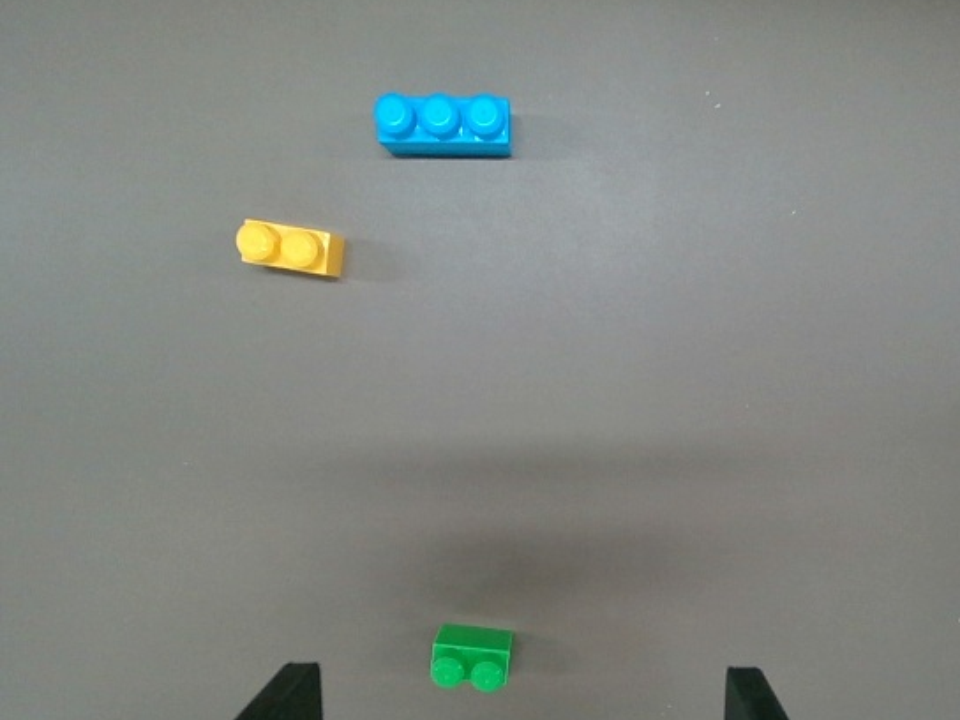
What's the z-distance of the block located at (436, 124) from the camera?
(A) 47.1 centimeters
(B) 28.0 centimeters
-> (A)
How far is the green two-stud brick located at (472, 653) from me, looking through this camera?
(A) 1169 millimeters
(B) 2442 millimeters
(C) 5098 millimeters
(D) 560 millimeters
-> (D)
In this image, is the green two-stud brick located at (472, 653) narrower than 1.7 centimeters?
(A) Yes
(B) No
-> (B)
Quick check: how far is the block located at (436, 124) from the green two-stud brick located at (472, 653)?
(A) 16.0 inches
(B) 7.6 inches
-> (A)
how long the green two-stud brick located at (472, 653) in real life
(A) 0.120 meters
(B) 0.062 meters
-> (B)
